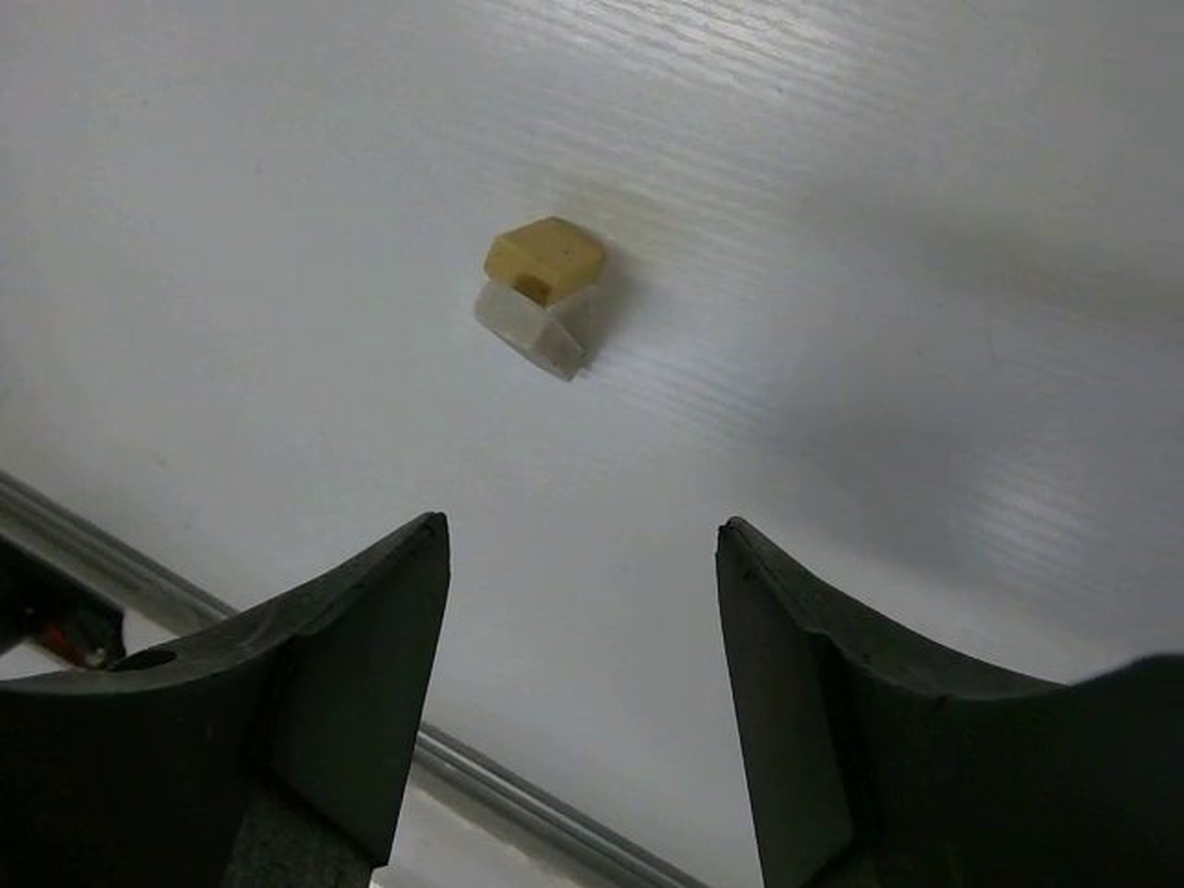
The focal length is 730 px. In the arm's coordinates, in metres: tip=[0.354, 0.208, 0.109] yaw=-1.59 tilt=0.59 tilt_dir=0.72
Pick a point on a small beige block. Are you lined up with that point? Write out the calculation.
Small beige block: at (548, 259)
Where the gripper would land: (715, 382)
Error right in the image ~ -0.042 m
Error up in the image ~ 0.040 m
Image right, in the arm's axes = (cos(yaw), sin(yaw)) = (cos(-1.59), sin(-1.59)) = (-0.019, -1.000)
Image up, in the arm's axes = (-sin(yaw), cos(yaw)) = (1.000, -0.019)
Move = error right * image right + error up * image up = -0.042 * (-0.019, -1.000) + 0.040 * (1.000, -0.019) = (0.041, 0.041) m
Goal = tip + move = (0.354, 0.208) + (0.041, 0.041) = (0.395, 0.249) m
Distance to move = sqrt(0.041**2 + 0.041**2) = 0.058 m
Lined up (within 0.02 m)? 0.058 >= 0.02, so no
